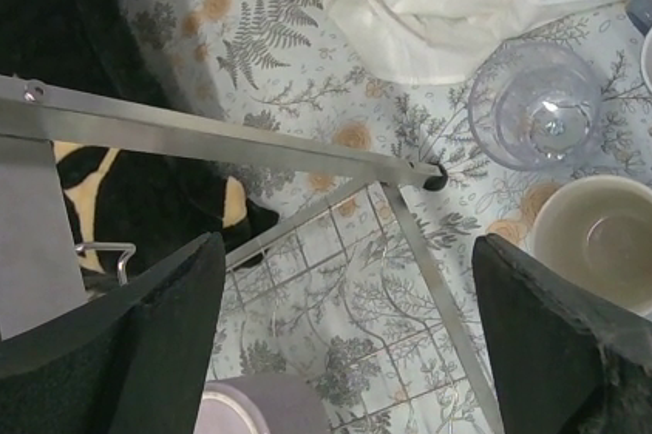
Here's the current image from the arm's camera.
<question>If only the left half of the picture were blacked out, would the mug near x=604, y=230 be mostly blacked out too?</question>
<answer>no</answer>
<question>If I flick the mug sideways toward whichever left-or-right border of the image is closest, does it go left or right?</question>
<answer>right</answer>
